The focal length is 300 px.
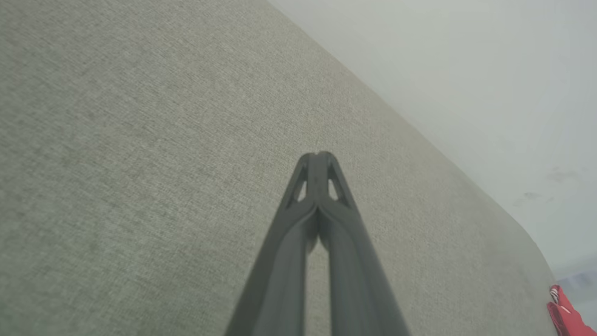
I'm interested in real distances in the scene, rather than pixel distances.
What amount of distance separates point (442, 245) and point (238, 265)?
23.6 cm

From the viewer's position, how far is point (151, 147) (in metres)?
0.190

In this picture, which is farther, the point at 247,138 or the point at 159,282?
the point at 247,138

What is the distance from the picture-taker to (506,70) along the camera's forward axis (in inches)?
22.50

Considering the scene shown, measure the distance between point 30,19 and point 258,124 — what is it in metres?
0.155

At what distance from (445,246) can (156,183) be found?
29.2 centimetres

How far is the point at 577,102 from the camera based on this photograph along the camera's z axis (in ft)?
1.900

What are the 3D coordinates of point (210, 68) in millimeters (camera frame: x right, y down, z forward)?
(-71, -82, 246)

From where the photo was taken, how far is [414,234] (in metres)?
0.297

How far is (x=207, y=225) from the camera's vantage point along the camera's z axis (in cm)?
19.0

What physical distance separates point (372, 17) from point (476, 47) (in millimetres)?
228

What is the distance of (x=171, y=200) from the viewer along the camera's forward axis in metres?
0.184

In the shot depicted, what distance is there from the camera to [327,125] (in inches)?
11.95

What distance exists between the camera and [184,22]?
0.257 meters

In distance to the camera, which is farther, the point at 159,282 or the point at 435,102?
the point at 435,102

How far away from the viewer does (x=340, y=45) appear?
62.6 cm

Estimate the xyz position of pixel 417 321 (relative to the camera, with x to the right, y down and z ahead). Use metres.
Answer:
(0.100, 0.129, 0.249)

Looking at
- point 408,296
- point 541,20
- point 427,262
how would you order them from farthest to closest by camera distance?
point 541,20
point 427,262
point 408,296

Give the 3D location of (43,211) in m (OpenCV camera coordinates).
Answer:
(-0.119, 0.020, 0.151)

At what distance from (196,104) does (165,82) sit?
25mm

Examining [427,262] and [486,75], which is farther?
[486,75]

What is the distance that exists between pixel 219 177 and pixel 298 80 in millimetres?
156

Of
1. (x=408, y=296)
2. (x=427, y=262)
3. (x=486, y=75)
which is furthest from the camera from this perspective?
(x=486, y=75)
